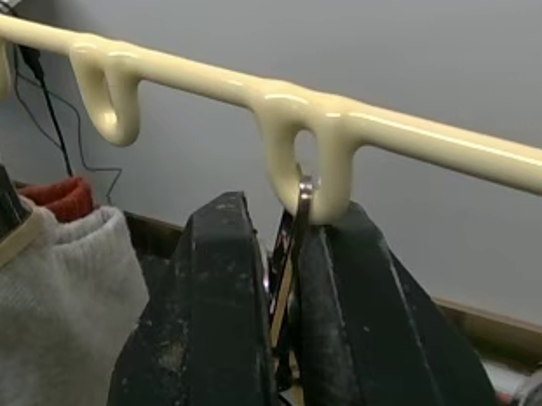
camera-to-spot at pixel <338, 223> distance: 86 millimetres.
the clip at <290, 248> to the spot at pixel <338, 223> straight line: 7 millimetres.
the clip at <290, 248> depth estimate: 89 millimetres.
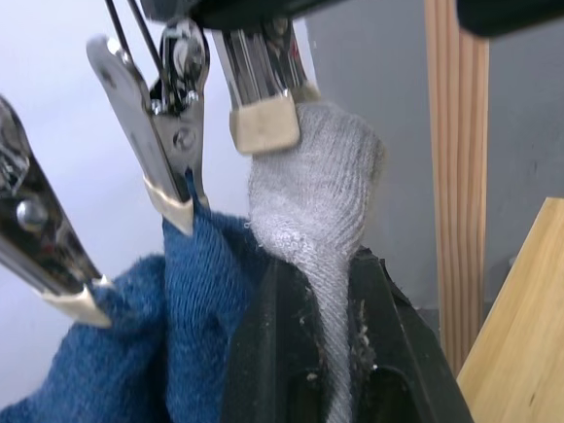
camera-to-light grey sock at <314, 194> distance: 85 millimetres.
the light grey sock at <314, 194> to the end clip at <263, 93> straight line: 28 millimetres.
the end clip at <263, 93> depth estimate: 93 millimetres.
